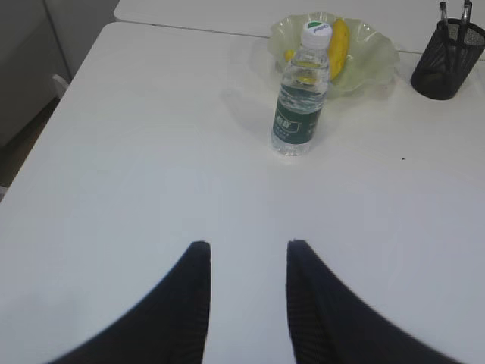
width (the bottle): 5.6 cm
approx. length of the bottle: 17.6 cm
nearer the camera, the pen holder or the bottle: The bottle
